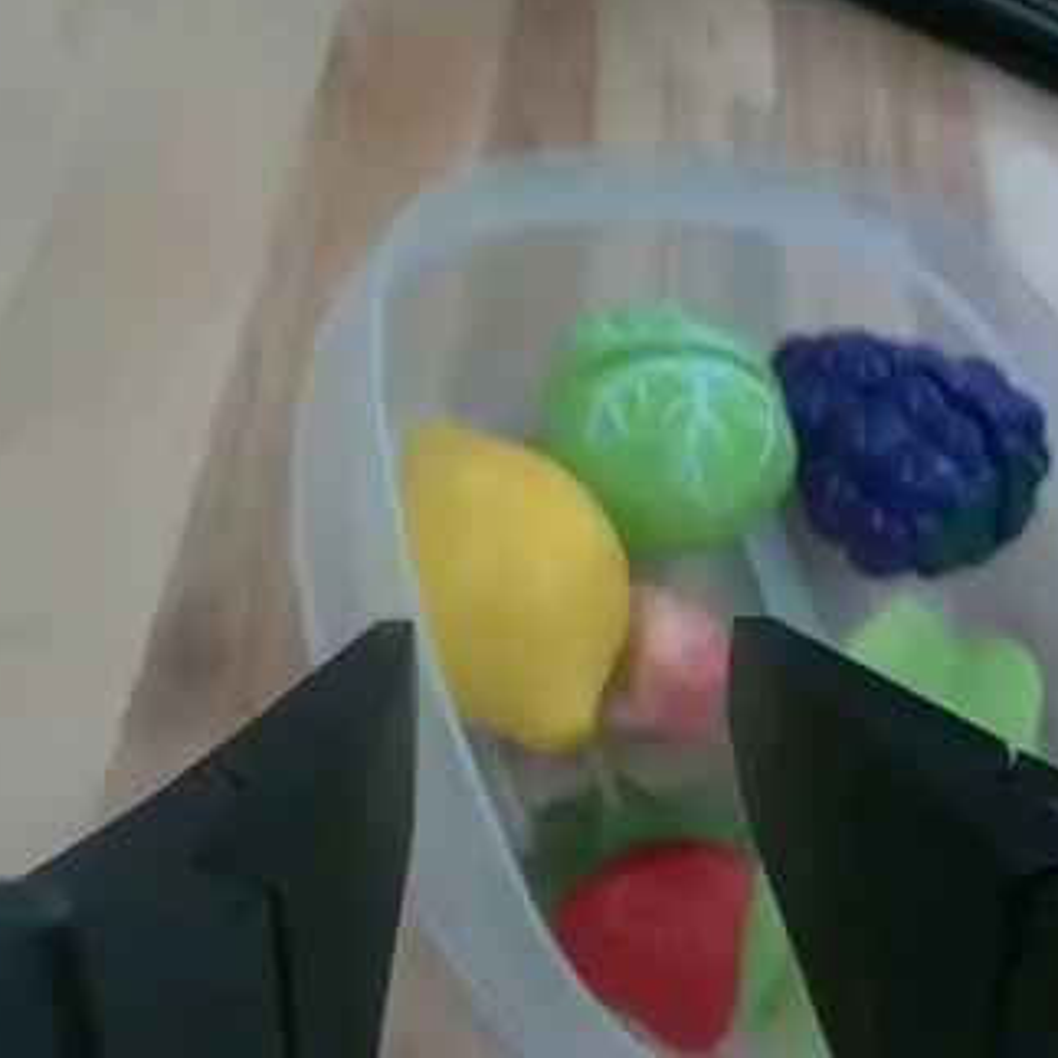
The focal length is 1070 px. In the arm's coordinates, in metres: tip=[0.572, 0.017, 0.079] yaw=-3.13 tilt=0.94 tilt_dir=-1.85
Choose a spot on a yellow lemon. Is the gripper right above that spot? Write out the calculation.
Yellow lemon: at (512, 535)
Where the gripper would land: (349, 826)
Error right in the image ≈ 0.011 m
Error up in the image ≈ 0.036 m
Image right, in the arm's axes = (cos(yaw), sin(yaw)) = (cos(-3.13), sin(-3.13)) = (-1.000, -0.012)
Image up, in the arm's axes = (-sin(yaw), cos(yaw)) = (0.012, -1.000)
Move = error right × image right + error up × image up = 0.011 × (-1.000, -0.012) + 0.036 × (0.012, -1.000) = (-0.011, -0.036) m
Target = tip + move = (0.572, 0.017) + (-0.011, -0.036) = (0.561, -0.019) m
Length of the move = √((-0.011)² + (-0.036)²) = 0.038 m
Lined up (within 0.02 m)? 0.038 ≥ 0.02, so no
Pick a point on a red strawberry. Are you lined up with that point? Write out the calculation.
Red strawberry: at (650, 915)
Where the gripper would land: (349, 826)
Error right in the image ≈ 0.038 m
Error up in the image ≈ -0.016 m
Image right, in the arm's axes = (cos(yaw), sin(yaw)) = (cos(-3.13), sin(-3.13)) = (-1.000, -0.012)
Image up, in the arm's axes = (-sin(yaw), cos(yaw)) = (0.012, -1.000)
Move = error right × image right + error up × image up = 0.038 × (-1.000, -0.012) + (-0.016) × (0.012, -1.000) = (-0.038, 0.016) m
Target = tip + move = (0.572, 0.017) + (-0.038, 0.016) = (0.534, 0.033) m
Length of the move = √((-0.038)² + 0.016²) = 0.041 m
Lined up (within 0.02 m)? 0.041 ≥ 0.02, so no
